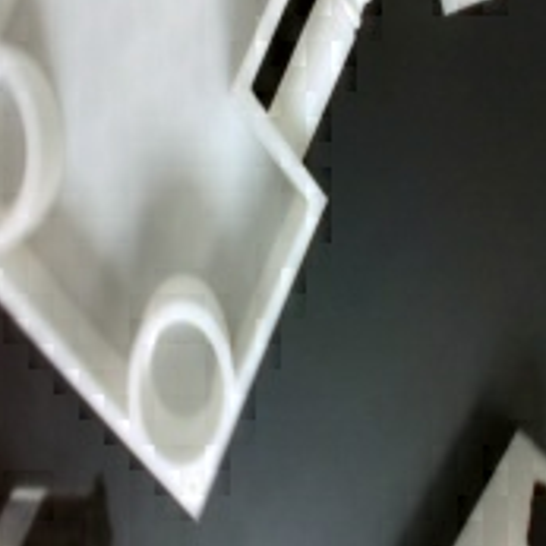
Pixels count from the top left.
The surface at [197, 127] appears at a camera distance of 6.9 inches.
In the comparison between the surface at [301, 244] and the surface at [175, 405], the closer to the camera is the surface at [301, 244].
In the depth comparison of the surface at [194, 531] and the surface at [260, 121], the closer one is the surface at [260, 121].
